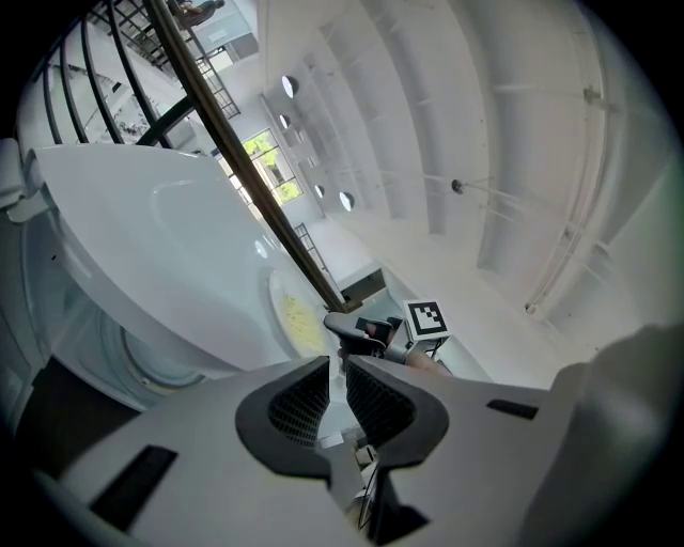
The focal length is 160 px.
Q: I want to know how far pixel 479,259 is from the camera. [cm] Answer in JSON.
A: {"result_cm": 251.4}
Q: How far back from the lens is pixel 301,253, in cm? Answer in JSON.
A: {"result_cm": 77.4}
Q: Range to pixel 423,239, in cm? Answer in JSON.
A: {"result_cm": 379.7}
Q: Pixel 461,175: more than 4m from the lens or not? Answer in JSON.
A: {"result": false}
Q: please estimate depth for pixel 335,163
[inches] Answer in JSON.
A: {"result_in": 205.2}
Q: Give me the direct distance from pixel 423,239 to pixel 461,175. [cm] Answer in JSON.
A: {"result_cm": 186.2}
